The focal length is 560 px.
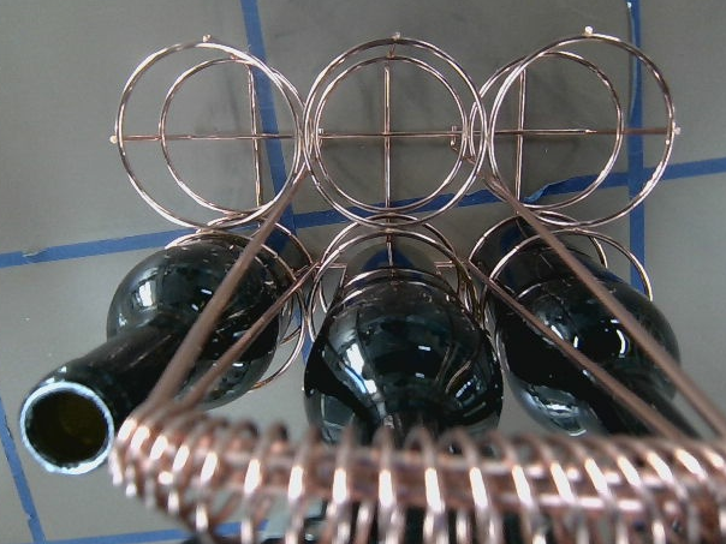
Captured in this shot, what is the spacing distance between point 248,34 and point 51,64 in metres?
0.132

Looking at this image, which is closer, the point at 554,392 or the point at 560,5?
the point at 554,392

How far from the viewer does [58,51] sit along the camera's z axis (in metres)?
0.363

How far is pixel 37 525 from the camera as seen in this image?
45.6 centimetres

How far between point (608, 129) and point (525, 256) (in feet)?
0.452

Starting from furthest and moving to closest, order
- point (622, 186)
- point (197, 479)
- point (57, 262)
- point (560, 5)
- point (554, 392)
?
point (57, 262) > point (622, 186) > point (560, 5) > point (554, 392) > point (197, 479)

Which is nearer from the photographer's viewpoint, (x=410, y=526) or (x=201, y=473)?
(x=201, y=473)

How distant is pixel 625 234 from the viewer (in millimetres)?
379

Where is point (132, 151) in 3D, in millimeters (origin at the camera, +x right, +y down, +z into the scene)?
(-155, -81, 378)

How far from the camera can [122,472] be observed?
0.242 feet

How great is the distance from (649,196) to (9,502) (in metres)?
0.542

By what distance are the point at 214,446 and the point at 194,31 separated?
0.347 meters

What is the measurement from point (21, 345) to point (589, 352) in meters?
0.397

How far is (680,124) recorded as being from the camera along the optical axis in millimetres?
360

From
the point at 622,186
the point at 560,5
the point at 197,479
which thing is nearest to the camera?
the point at 197,479

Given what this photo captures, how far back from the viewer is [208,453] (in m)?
0.072

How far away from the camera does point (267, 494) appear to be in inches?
2.91

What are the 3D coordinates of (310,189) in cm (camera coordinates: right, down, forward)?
(-3.5, -5.6, 37.8)

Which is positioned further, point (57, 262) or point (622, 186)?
point (57, 262)

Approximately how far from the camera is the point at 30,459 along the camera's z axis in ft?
1.446

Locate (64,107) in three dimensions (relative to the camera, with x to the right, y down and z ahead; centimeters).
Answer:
(-19.8, -11.0, 37.2)

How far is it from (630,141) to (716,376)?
7.42 inches

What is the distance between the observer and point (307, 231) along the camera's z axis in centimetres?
38.6
